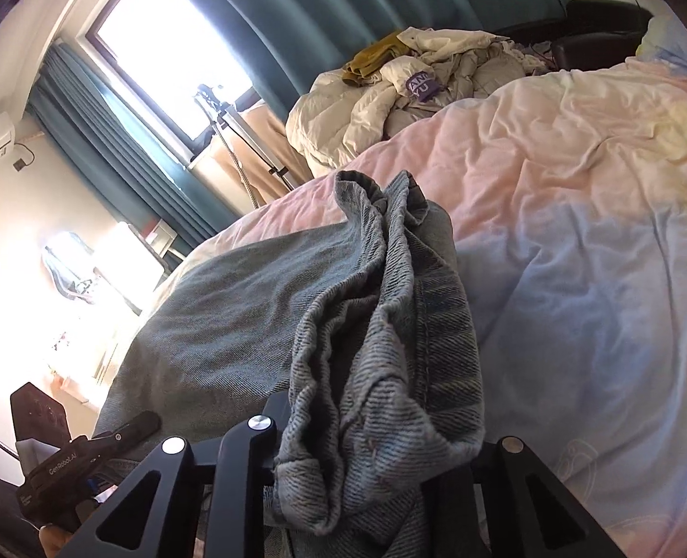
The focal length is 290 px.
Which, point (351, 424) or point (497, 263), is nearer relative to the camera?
point (351, 424)

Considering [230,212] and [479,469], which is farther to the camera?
[230,212]

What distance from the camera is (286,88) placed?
111.3 cm

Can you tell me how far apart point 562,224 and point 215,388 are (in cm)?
28.9

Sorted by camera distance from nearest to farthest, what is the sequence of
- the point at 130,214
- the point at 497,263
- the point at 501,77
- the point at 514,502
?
the point at 514,502 < the point at 497,263 < the point at 501,77 < the point at 130,214

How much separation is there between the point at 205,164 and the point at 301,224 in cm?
138.7

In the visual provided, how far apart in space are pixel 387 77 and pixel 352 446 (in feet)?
3.219

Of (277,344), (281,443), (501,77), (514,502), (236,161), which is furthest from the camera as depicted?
(236,161)

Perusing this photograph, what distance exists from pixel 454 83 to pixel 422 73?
0.328ft

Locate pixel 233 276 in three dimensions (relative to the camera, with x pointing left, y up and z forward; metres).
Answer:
(0.100, 0.003, 0.250)

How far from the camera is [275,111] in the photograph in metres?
1.183

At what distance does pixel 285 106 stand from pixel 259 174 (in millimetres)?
377

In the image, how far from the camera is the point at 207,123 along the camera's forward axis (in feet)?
4.550

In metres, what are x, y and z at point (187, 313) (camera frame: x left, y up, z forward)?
(0.138, -0.029, 0.228)

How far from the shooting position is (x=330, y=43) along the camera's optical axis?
97.2 centimetres

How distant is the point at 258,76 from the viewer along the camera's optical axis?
3.461 feet

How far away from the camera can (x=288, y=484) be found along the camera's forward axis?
5.8 cm

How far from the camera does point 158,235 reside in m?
1.477

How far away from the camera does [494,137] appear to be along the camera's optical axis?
0.927ft

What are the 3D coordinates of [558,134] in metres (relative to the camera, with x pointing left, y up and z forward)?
(-0.246, 0.169, 0.231)

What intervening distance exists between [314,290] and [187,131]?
178.4 cm

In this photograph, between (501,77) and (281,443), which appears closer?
(281,443)

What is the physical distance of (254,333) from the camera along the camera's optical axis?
0.606 feet
